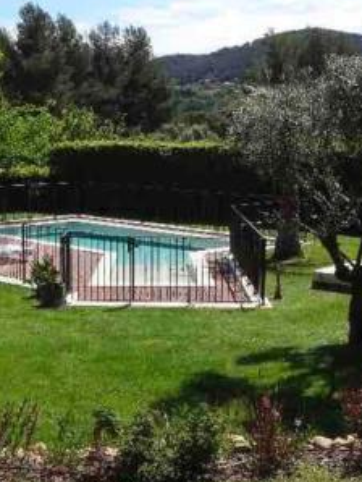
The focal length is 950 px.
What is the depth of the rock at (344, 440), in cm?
645.3
